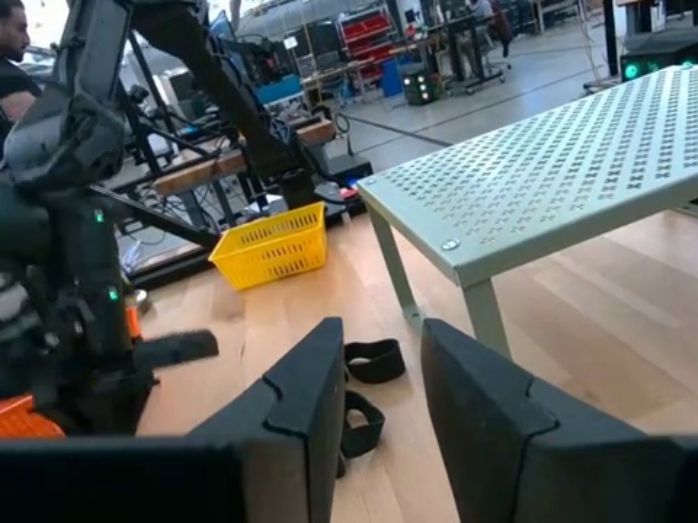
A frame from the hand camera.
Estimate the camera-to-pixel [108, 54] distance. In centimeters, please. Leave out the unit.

36

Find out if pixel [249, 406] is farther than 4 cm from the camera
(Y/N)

Y

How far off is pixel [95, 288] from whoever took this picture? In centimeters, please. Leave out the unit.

30

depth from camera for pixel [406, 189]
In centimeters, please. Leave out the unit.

34

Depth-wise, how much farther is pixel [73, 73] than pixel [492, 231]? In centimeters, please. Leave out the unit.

9

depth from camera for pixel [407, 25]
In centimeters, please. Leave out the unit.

477

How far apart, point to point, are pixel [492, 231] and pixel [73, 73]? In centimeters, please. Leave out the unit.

31

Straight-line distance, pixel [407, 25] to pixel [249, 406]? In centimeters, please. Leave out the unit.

533

